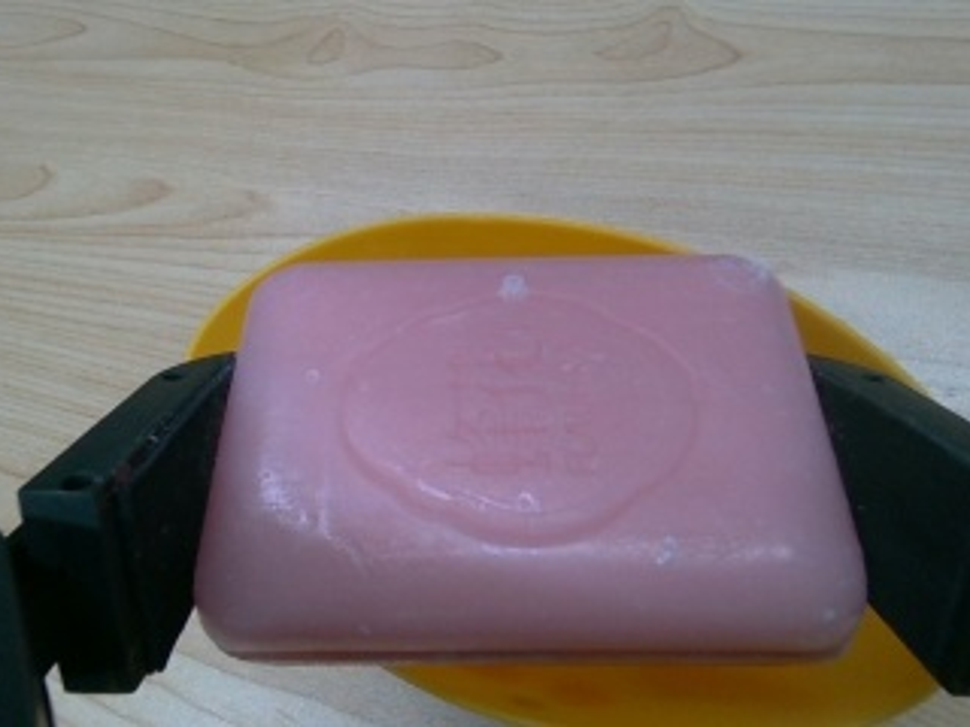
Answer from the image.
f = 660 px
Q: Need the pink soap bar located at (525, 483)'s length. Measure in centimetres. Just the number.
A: 7.3
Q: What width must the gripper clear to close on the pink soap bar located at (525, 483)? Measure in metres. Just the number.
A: 0.047
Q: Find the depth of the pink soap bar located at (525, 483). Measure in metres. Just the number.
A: 0.073
